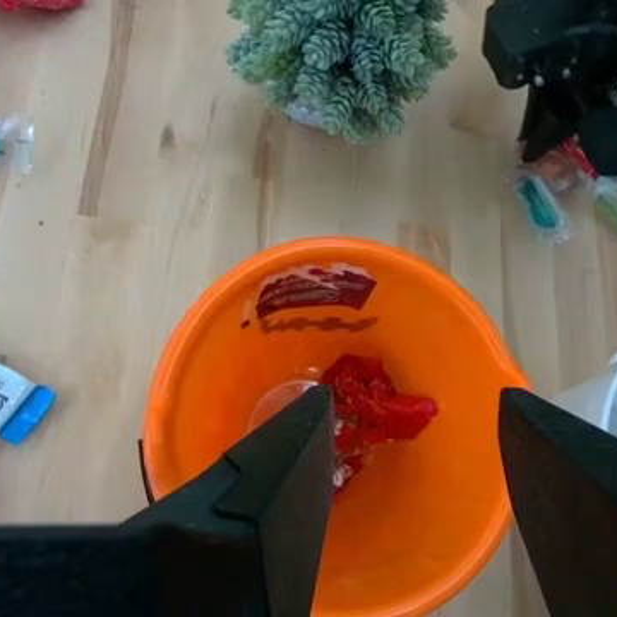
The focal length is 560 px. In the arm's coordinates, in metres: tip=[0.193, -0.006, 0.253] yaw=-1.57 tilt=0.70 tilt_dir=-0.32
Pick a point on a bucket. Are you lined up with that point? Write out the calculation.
Bucket: at (331, 297)
Where the gripper would land, going straight down: (283, 466)
Error right in the image ≈ 0.012 m
Error up in the image ≈ 0.082 m
Image right, in the arm's axes = (cos(yaw), sin(yaw)) = (cos(-1.57), sin(-1.57)) = (0.001, -1.000)
Image up, in the arm's axes = (-sin(yaw), cos(yaw)) = (1.000, 0.001)
Move = error right × image right + error up × image up = 0.012 × (0.001, -1.000) + 0.082 × (1.000, 0.001) = (0.082, -0.012) m
New position = tip + move = (0.193, -0.006) + (0.082, -0.012) = (0.275, -0.018) m
Distance to move = √(0.082² + (-0.012)²) = 0.083 m
Lined up (within 0.02 m)? 0.083 ≥ 0.02, so no
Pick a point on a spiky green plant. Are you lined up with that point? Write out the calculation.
Spiky green plant: at (341, 57)
Where the gripper would land, going straight down: (283, 466)
Error right in the image ≈ 0.013 m
Error up in the image ≈ 0.223 m
Image right, in the arm's axes = (cos(yaw), sin(yaw)) = (cos(-1.57), sin(-1.57)) = (0.001, -1.000)
Image up, in the arm's axes = (-sin(yaw), cos(yaw)) = (1.000, 0.001)
Move = error right × image right + error up × image up = 0.013 × (0.001, -1.000) + 0.223 × (1.000, 0.001) = (0.223, -0.013) m
New position = tip + move = (0.193, -0.006) + (0.223, -0.013) = (0.416, -0.019) m
Distance to move = √(0.223² + (-0.013)²) = 0.223 m
Lined up (within 0.02 m)? 0.223 ≥ 0.02, so no
